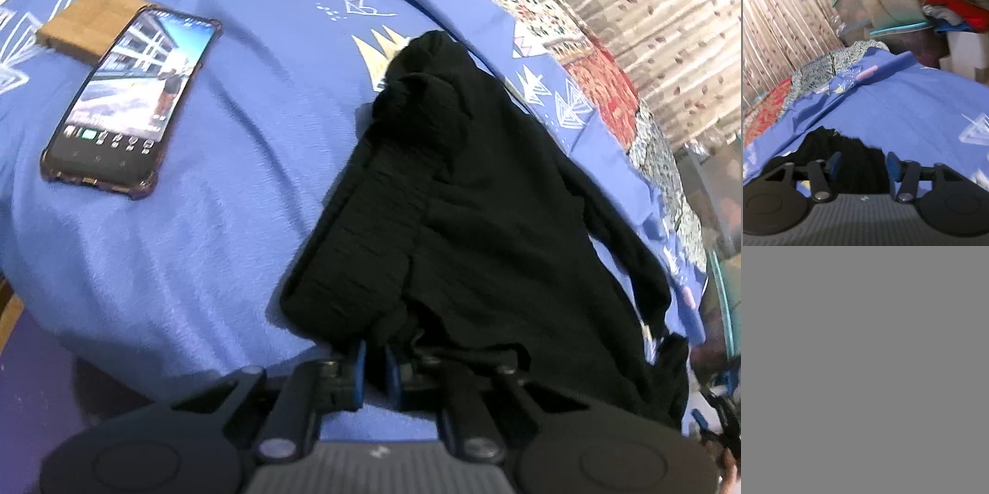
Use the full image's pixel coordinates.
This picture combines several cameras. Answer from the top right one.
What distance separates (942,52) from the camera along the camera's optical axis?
378mm

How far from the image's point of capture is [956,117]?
0.218 metres

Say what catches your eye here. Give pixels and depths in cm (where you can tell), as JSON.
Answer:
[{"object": "patterned curtain", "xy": [762, 47], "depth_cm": 85.4}, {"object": "red quilt", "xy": [753, 113], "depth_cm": 68.3}, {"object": "white bin", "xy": [971, 49], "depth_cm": 25.6}, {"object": "pants", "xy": [847, 151]}]

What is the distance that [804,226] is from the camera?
1.43 inches

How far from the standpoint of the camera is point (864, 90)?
444mm

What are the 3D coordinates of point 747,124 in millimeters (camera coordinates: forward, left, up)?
(610, 689, -9)

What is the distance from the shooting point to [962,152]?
168 millimetres

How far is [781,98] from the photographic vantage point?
0.612 m

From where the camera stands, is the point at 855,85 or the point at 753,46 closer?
the point at 855,85

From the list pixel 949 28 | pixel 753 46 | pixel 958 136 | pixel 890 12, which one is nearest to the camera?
pixel 958 136

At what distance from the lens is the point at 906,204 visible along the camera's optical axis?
5.1 centimetres

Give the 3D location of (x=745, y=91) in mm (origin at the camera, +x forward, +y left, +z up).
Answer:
(964, 1146, 292)

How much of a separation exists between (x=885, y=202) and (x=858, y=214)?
13 millimetres

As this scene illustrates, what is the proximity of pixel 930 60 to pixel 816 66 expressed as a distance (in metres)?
0.593

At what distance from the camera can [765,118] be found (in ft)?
1.749

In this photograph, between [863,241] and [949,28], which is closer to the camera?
[863,241]

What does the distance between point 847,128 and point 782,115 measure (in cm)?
34.0

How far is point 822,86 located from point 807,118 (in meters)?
0.157
